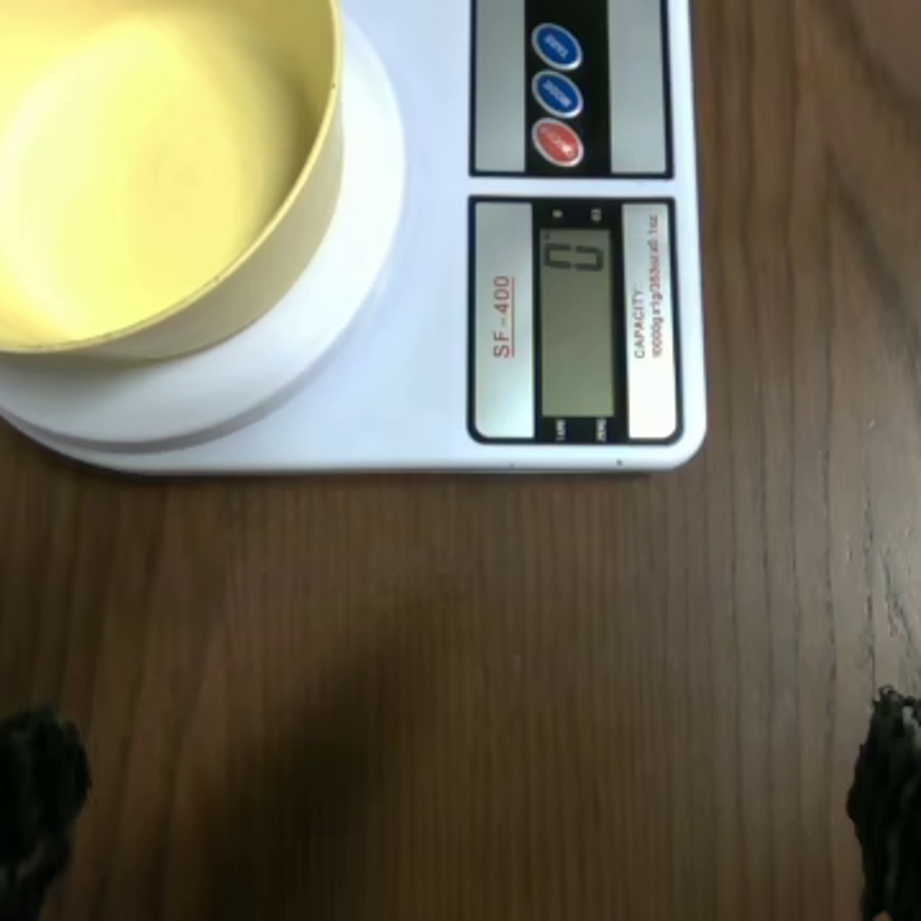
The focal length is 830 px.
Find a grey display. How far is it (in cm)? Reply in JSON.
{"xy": [579, 280], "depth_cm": 22.2}
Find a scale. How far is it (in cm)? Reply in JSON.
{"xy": [477, 344], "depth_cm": 21.8}
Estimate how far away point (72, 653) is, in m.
0.24
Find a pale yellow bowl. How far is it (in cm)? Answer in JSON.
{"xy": [78, 149], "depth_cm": 21.8}
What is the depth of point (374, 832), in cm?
21.8
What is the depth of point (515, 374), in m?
0.22
